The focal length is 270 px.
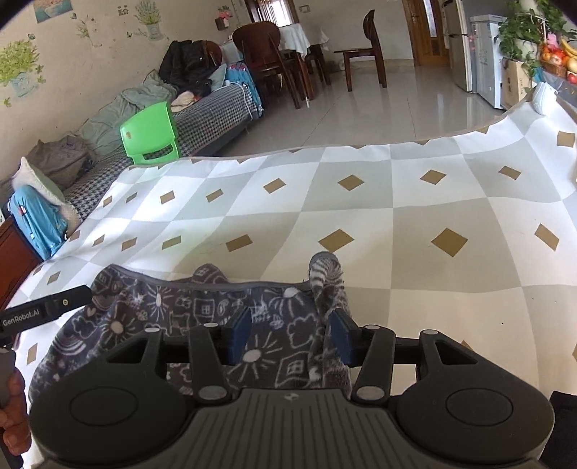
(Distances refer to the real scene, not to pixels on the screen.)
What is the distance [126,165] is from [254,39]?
1.447 m

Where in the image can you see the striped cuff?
(326, 278)

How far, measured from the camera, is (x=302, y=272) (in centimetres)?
34.6

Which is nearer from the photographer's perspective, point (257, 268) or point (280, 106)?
point (257, 268)

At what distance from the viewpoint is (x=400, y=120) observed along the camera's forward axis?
1.416m

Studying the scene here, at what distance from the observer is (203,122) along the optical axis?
1318 millimetres

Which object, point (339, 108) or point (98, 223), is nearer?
point (98, 223)

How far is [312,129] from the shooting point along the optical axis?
5.152ft

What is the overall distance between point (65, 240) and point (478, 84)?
2823 millimetres

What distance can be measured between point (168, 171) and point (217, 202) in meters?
0.321

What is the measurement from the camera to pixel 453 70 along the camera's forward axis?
1958mm

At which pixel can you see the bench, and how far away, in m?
[414, 223], 0.376 m

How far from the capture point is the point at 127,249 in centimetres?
56.0

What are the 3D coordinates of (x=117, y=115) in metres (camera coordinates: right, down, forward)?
(-1.057, -0.813, 1.221)

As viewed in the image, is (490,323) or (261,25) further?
(261,25)

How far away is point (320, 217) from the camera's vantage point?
0.457 metres

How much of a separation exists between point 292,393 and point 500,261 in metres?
0.334

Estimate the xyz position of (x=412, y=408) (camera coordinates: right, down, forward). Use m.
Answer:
(0.028, 0.036, 0.049)

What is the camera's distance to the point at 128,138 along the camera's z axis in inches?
33.51
